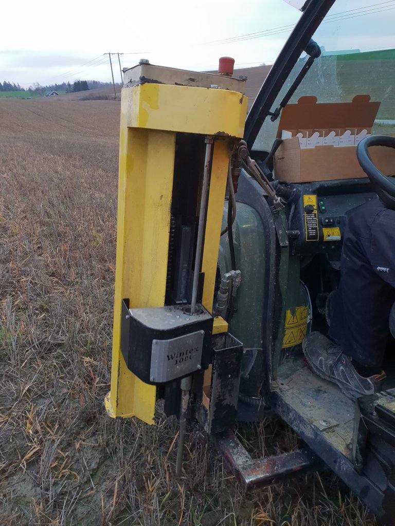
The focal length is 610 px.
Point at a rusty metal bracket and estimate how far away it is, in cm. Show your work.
Location: (263, 465)
Edges: (218, 450), (316, 468)
Apparent size = √((316 − 218)² + (468 − 450)²) = 100 px
True size ≈ 28.9 cm
Distance from the camera = focal length × true size ÷ apparent size = 610 × 28.9 ÷ 100 = 176.3 cm
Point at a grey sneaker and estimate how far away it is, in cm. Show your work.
Location: (337, 367)
Edges: (303, 341), (375, 392)
Apparent size = √((375 − 303)² + (392 − 341)²) = 88 px
True size ≈ 29.3 cm
Distance from the camera = focal length × true size ÷ apparent size = 610 × 29.3 ÷ 88 = 203.1 cm
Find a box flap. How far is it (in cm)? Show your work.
Location: (328, 114)
Edges: (280, 118), (378, 110)
Apparent size = √((378 − 280)² + (118 − 110)²) = 98 px
True size ≈ 33.5 cm
Distance from the camera = focal length × true size ÷ apparent size = 610 × 33.5 ÷ 98 = 208.5 cm
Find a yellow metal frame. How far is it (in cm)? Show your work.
Location: (155, 207)
Edges: (123, 415), (183, 86)
Apparent size = √((183 − 123)² + (415 − 86)²) = 334 px
True size ≈ 87.3 cm
Distance from the camera = focal length × true size ÷ apparent size = 610 × 87.3 ÷ 334 = 159.4 cm
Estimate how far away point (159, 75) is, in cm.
145.3
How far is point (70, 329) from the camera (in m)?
2.664
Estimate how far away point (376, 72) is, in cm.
208.5
